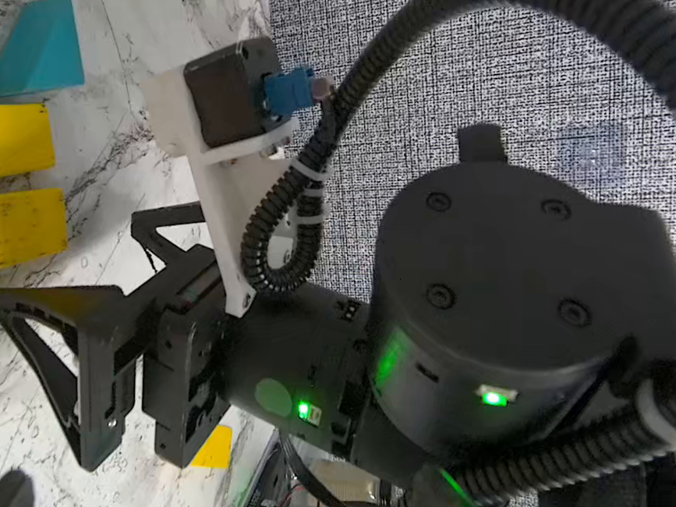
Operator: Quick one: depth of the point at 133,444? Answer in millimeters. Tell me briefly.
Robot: In this image, the depth of the point at 133,444 is roughly 319 mm.
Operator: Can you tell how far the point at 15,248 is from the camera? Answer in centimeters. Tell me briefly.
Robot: From the viewpoint of this photo, the point at 15,248 is 19.8 cm away.
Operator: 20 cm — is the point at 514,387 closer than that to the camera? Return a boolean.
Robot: true
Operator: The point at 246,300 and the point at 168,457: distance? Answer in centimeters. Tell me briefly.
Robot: The straight-line distance between the point at 246,300 and the point at 168,457 is 6.3 cm.
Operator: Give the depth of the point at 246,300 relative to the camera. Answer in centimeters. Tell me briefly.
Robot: Measured from the camera, the point at 246,300 is 18.8 cm away.
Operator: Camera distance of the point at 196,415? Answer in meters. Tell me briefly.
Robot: The estimated depth of the point at 196,415 from the camera is 0.191 m.
